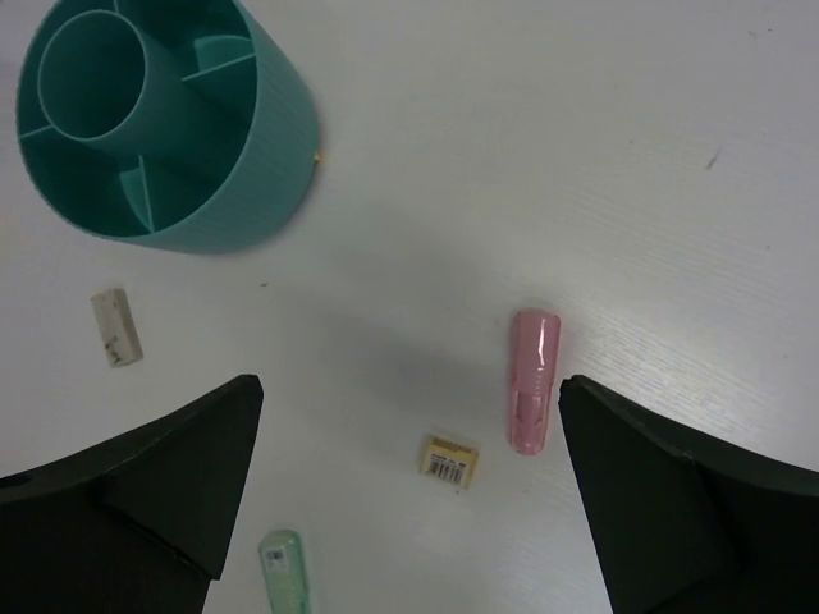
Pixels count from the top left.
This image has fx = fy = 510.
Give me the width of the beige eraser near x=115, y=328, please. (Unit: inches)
Best guess: 1.0 inches.
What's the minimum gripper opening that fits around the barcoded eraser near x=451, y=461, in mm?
Maybe 24 millimetres.
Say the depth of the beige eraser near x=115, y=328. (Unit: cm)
Depth: 35.7 centimetres.
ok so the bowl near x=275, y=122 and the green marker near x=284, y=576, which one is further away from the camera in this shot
I'd go with the green marker.
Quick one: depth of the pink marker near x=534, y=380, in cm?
Maybe 29.3 centimetres.
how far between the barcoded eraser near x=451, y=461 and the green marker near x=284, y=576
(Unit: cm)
13.6 centimetres
